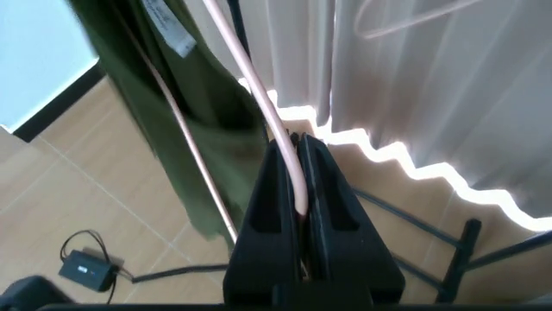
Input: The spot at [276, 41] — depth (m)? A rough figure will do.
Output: 0.93 meters
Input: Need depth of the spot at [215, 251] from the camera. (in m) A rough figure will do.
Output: 1.12 meters
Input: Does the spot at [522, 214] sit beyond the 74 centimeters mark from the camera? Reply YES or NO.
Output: YES
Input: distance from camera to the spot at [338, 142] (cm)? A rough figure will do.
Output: 119 centimeters
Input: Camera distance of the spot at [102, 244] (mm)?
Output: 1199 millimeters
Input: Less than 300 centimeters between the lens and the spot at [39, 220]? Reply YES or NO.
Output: YES
